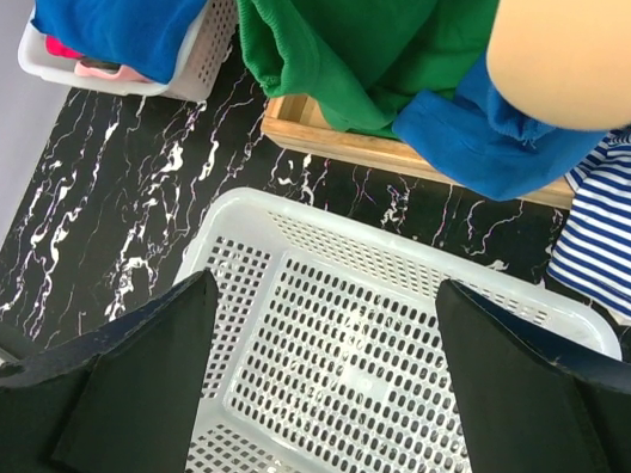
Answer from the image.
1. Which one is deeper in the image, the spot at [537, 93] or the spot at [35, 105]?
spot at [35, 105]
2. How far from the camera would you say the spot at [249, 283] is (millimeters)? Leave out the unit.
489
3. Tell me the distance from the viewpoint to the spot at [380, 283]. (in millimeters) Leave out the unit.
461
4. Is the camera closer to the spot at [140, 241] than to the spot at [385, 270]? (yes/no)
No.
